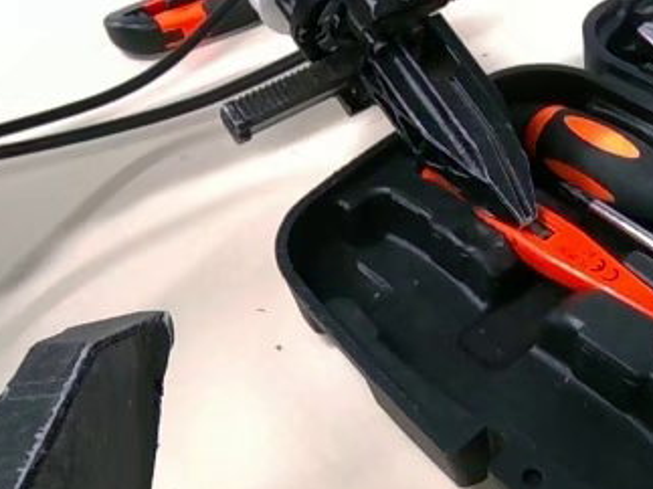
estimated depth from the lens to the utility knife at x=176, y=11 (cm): 39.4
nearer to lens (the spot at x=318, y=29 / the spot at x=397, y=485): spot at x=397, y=485
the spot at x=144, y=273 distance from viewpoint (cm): 29.8
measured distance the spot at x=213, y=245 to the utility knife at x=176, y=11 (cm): 14.7
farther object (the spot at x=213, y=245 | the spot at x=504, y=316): spot at x=213, y=245
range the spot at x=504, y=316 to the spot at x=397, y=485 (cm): 6.2
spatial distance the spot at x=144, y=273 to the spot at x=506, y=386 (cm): 14.1
